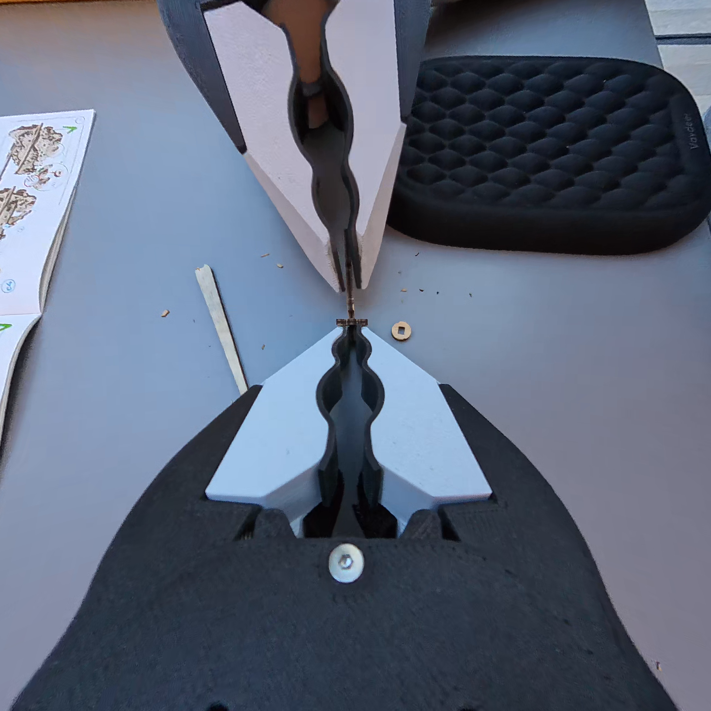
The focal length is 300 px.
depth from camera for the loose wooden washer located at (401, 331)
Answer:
I'd estimate 15.6cm.
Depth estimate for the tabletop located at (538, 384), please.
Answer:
The tabletop located at (538, 384) sits about 14.5cm away.
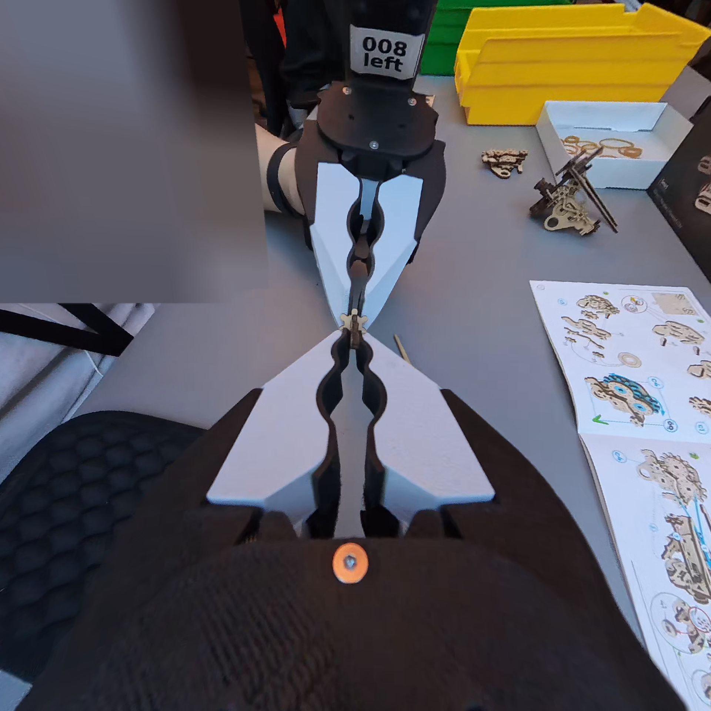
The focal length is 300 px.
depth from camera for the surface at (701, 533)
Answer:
I'd estimate 17.0cm.
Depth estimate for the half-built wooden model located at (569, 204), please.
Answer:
The half-built wooden model located at (569, 204) sits about 31.2cm away.
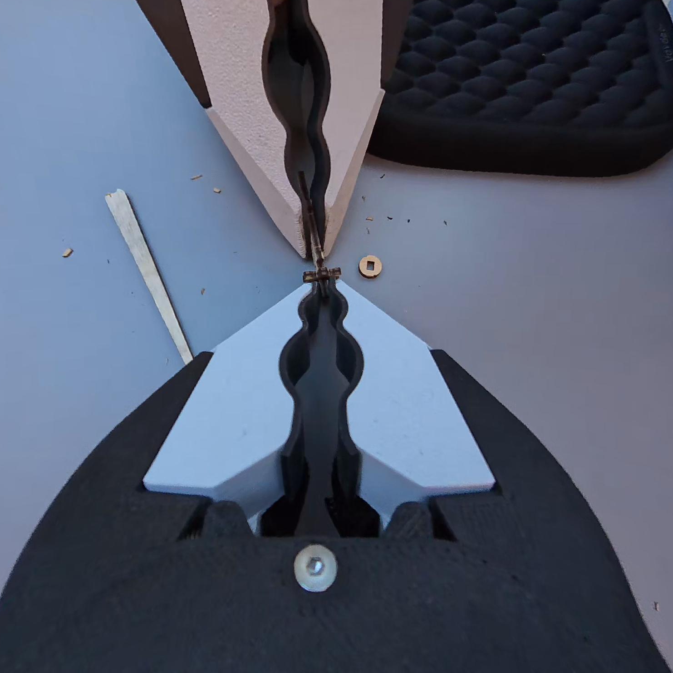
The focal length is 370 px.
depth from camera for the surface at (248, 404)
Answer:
I'd estimate 8.1cm.
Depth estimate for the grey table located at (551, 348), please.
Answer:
The grey table located at (551, 348) sits about 16.0cm away.
